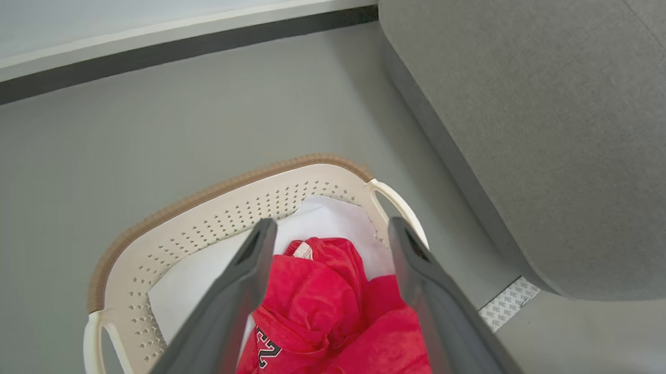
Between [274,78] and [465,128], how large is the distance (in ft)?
1.14

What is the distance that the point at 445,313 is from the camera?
0.220 ft

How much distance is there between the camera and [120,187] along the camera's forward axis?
39.4 centimetres

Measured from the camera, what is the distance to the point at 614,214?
276 millimetres

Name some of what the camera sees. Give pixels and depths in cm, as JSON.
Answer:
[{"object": "red garment", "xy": [331, 304], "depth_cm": 29.4}, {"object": "basket", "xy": [201, 214], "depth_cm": 28.2}]

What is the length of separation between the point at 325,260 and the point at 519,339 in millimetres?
390

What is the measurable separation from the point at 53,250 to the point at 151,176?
0.16 meters

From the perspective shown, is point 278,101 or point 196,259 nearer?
point 196,259

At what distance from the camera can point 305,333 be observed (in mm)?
283

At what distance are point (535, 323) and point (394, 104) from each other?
478 mm

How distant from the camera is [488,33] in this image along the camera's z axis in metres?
0.33

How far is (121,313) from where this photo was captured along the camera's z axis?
0.23 m

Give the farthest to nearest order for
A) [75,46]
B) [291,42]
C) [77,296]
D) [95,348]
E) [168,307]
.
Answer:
[291,42], [75,46], [77,296], [168,307], [95,348]

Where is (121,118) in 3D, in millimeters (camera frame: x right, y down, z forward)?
(-341, -112, 432)

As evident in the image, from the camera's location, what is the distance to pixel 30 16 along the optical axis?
1.077 ft

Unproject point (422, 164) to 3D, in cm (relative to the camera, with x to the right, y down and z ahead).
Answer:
(17.0, -4.3, 53.2)

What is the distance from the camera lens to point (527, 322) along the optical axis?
18.09 inches

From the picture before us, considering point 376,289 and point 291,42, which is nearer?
point 376,289
